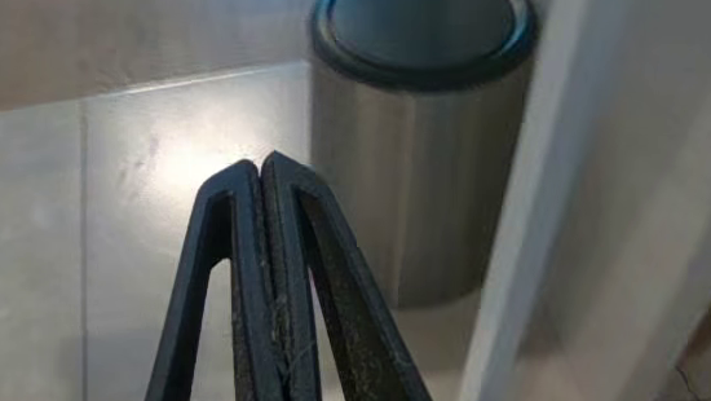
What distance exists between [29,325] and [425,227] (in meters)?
0.442

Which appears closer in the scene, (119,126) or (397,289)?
(397,289)

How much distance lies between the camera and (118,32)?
122.9 centimetres

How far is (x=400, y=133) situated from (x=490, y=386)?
25.9cm

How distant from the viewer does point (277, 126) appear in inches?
43.13

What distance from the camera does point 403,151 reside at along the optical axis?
0.762 metres

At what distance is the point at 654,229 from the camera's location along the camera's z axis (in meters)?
0.695

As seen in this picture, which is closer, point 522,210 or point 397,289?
point 522,210

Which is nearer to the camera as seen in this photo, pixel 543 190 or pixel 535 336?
pixel 543 190

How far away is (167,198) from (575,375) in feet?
1.624

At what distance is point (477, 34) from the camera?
0.760 meters

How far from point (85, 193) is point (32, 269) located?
0.128 m

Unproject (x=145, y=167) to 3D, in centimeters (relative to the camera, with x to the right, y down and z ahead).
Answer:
(-26.8, -4.2, 104.0)

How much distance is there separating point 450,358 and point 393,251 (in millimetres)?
126

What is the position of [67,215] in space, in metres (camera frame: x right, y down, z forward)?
(-0.352, 0.018, 0.982)

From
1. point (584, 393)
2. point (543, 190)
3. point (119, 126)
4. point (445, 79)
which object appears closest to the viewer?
point (543, 190)

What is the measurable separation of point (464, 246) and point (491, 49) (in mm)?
212

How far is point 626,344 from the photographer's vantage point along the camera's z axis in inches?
30.47

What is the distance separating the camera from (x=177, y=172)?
1.038 meters

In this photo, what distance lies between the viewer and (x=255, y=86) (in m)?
1.147

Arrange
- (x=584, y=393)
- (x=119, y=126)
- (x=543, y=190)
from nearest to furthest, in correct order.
(x=543, y=190) → (x=584, y=393) → (x=119, y=126)

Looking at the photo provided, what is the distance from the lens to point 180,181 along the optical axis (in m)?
1.030

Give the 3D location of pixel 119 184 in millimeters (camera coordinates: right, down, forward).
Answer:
(-297, -20, 1021)
